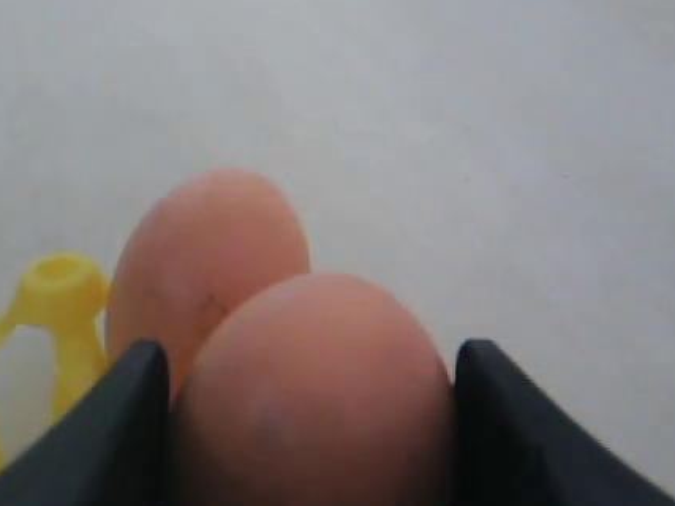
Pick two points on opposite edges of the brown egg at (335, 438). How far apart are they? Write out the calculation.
Actual span: about 3.8 cm
Endpoints: (169, 438), (452, 438)
Apparent span = 452 - 169 = 283 px
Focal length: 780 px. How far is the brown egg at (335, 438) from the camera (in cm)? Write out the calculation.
Distance from the camera = focal length * actual span / apparent span = 780 * 3.8 / 283 = 10.5 cm
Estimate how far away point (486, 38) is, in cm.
38.2
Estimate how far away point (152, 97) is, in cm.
32.0
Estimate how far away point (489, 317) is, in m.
0.225
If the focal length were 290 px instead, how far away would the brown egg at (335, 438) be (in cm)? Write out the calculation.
Distance from the camera = focal length * actual span / apparent span = 290 * 3.8 / 283 = 3.9 cm
